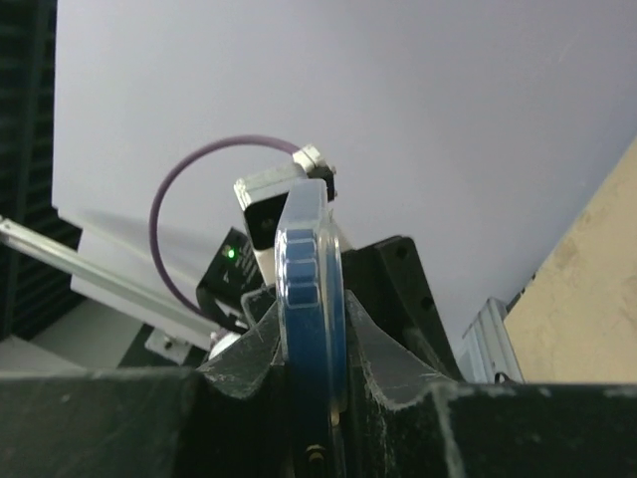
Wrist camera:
* **depth to pixel (137, 170):** 86.8 cm
* **depth to pixel (401, 215):** 74.2 cm
* **depth to pixel (397, 290):** 24.1 cm
